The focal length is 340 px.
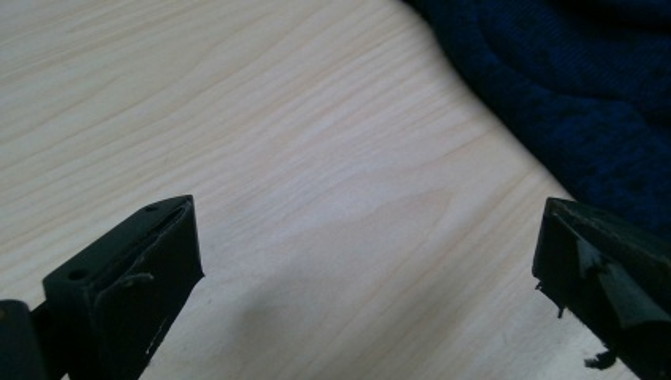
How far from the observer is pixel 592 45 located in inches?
5.62

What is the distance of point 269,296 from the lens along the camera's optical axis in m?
0.120

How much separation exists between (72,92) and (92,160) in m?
0.043

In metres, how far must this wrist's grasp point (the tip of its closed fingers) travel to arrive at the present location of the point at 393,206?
0.026

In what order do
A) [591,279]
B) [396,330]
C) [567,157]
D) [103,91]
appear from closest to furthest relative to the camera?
1. [591,279]
2. [396,330]
3. [567,157]
4. [103,91]

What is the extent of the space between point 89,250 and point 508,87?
0.515 ft

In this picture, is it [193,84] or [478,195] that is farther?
[193,84]

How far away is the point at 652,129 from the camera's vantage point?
0.446 feet

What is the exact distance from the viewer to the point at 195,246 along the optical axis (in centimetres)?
8.8

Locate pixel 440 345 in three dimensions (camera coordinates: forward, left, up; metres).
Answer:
(0.113, -0.035, -0.051)

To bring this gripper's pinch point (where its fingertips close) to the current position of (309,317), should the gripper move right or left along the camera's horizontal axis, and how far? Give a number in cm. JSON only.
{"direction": "left", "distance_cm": 1.9}

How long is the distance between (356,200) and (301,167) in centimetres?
2.7

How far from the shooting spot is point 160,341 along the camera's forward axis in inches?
2.93

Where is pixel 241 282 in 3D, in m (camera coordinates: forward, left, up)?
(0.122, 0.034, -0.033)

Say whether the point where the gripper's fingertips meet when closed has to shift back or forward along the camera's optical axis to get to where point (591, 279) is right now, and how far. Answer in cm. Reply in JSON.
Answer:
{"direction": "back", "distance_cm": 4.3}

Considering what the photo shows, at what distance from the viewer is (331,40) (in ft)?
0.586

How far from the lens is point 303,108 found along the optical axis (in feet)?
0.517

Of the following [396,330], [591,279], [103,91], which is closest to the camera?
[591,279]

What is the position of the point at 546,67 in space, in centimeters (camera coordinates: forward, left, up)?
(14.2, -8.8, 5.1)

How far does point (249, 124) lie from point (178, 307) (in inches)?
3.64

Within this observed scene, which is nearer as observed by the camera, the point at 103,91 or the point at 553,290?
the point at 553,290

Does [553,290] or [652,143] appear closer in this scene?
[553,290]

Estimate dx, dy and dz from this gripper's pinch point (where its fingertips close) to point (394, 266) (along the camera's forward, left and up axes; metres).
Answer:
(0.011, -0.012, -0.020)

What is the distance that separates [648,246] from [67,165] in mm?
189

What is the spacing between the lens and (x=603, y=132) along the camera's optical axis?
135 mm

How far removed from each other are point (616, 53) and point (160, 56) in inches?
8.20

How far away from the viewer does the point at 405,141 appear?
0.150 m
